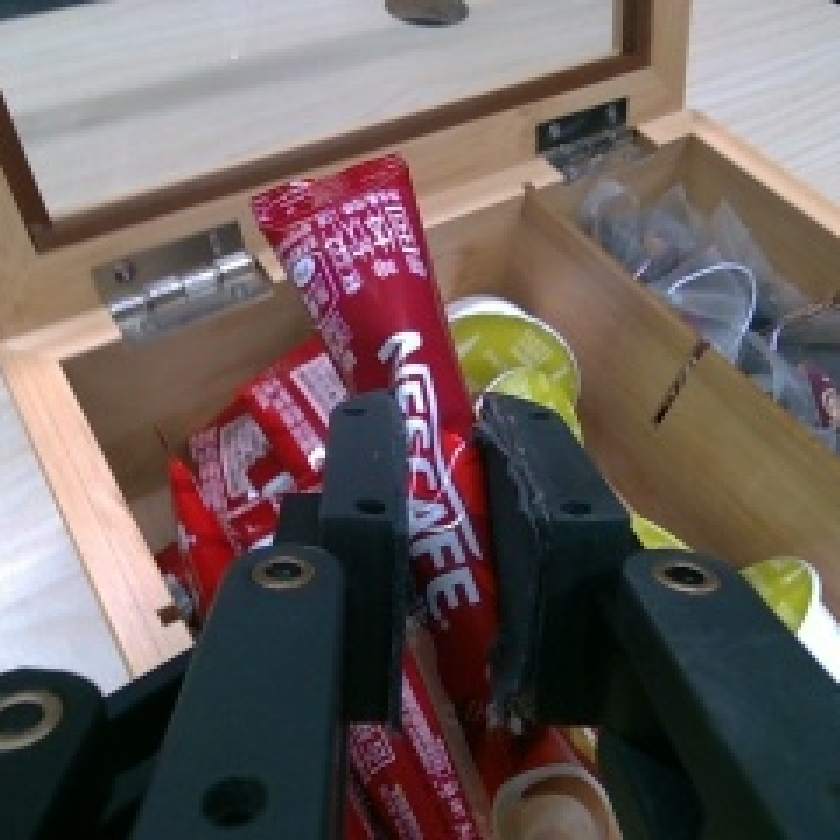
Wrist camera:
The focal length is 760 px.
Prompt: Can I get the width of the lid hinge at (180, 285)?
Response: About 2.0 centimeters.

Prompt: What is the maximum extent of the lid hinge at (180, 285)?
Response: About 3.8 centimeters.

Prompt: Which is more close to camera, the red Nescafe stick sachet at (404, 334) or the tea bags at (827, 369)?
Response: The red Nescafe stick sachet.

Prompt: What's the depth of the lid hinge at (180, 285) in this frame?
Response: About 18.9 centimeters.

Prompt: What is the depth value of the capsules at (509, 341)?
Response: About 21.3 centimeters.

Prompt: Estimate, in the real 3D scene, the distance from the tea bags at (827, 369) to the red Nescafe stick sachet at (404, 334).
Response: About 15.0 centimeters.

